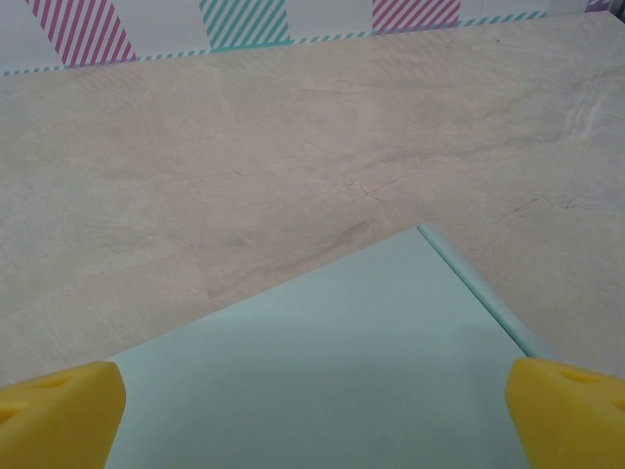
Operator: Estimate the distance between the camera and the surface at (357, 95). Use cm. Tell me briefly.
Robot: Roughly 30.6 cm.
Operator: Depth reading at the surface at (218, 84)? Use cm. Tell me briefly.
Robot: Estimated at 34.3 cm.
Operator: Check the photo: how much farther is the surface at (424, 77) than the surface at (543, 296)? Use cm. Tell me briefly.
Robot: It's 13.6 cm farther away.
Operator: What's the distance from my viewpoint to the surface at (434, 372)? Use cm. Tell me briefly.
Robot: Estimated at 11.9 cm.
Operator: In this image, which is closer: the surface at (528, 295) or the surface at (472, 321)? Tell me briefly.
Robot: It looks like the surface at (472, 321) is nearer.
